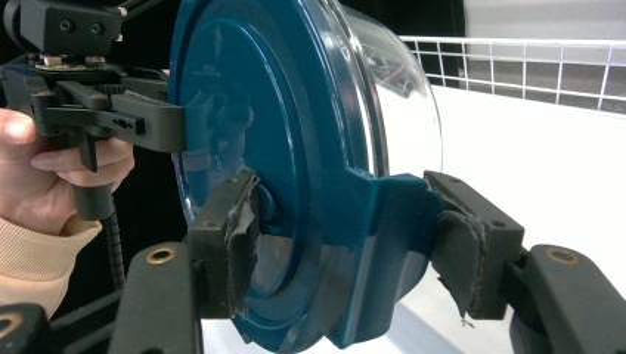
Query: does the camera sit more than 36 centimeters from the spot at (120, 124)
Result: nope
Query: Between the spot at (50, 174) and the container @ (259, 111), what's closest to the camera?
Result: the container @ (259, 111)
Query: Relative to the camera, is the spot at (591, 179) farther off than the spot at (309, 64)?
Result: yep
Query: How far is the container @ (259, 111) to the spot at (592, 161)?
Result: 45.7 centimeters
